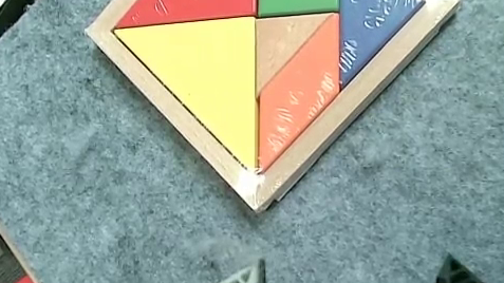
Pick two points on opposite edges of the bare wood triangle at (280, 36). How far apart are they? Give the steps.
Real span: about 2.3 cm
Endpoints: (263, 18), (295, 52)
Span in pixels = sqrt((295 - 263)^2 + (52 - 18)^2) = 47 px
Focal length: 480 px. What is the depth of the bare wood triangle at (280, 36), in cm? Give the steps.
Distance = focal length * real span / span in pixels = 480 * 2.3 / 47 = 23.5 cm
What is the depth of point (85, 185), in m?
0.250
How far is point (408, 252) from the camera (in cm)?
21.2
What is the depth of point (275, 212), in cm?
22.7
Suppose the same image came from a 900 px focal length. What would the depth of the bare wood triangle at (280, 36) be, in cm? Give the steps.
Distance = focal length * real span / span in pixels = 900 * 2.3 / 47 = 44.0 cm
